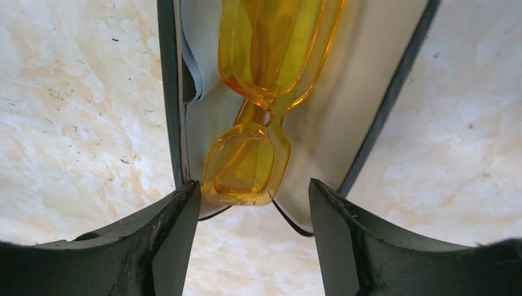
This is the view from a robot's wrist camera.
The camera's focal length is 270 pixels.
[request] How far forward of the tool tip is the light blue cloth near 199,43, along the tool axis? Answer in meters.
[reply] Approx. 0.028 m.
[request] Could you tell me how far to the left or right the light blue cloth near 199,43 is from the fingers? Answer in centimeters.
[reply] 2.2 cm left, more or less.
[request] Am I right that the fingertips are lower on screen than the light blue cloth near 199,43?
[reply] Yes.
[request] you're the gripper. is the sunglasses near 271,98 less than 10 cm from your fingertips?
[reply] Yes.
